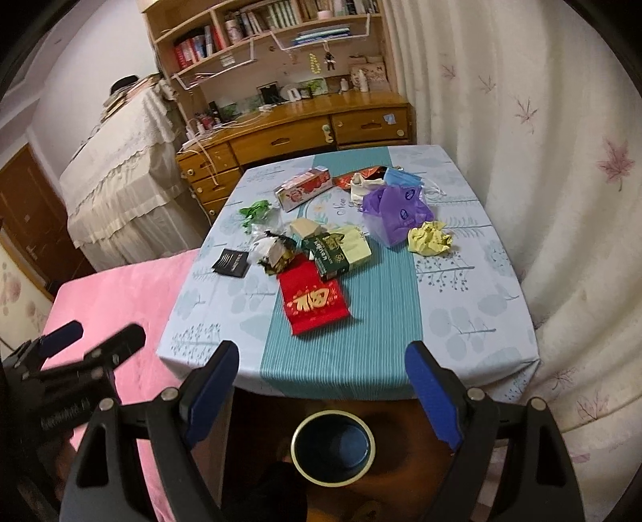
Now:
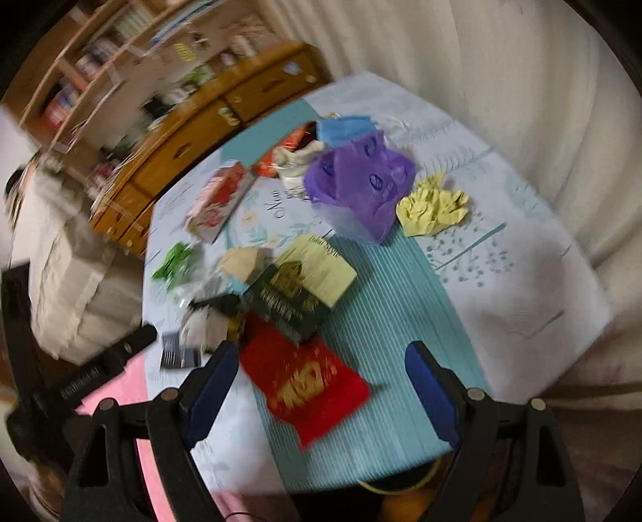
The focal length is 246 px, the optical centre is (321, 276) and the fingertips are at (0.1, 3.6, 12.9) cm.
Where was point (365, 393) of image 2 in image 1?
[346, 317]
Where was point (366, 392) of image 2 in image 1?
[348, 318]
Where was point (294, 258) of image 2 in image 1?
[341, 232]
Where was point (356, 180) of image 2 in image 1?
[393, 207]
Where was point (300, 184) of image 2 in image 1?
[360, 199]
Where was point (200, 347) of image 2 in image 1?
[260, 256]
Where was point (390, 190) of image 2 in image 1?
[410, 222]
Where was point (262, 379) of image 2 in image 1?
[288, 290]
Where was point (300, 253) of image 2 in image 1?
[345, 231]
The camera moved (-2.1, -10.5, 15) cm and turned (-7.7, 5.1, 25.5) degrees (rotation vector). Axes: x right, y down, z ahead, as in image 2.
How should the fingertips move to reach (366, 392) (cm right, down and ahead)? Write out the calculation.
In image 1: (348, 318)
Lens distortion: too large to triangulate
Estimated depth ≈ 19.9 cm
Right of the camera ≈ 4.0 cm
Down from the camera ≈ 10.3 cm
Offset = (right, down, depth) - fingertips = (4.0, 10.3, 19.9) - (0.1, 3.6, 12.9) = (3.9, 6.7, 7.0) cm
Between the fingers? no
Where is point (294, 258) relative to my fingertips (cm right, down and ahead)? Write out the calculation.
In image 1: (341, 232)
Lens distortion: small
With the camera's turn undone = (341, 232) rotated by (7.7, -5.1, -25.5) degrees = (291, 198)
Parallax in y = 198 - 258 = -60 px
Pixels from centre = 198 - 276 = -78 px
Depth = (focal length * move down - pixels from centre * move ahead) / parallax = (246 * (-10.5) - (-78) * 15) / (-60) = (-2583 - (-1170)) / (-60) = -1413 / (-60) = 23.6 cm
Right of the camera = (x - centre x) * depth / focal length = (294 - 321) * 23.6 / 246 = -2.6 cm
Down from the camera = (y - centre y) * depth / focal length = (258 - 276) * 23.6 / 246 = -1.7 cm
Offset = (right, down, depth) - fingertips = (-2.6, -1.7, 23.6) - (0.1, 3.6, 12.9) = (-2.7, -5.3, 10.7) cm
Between the fingers? no
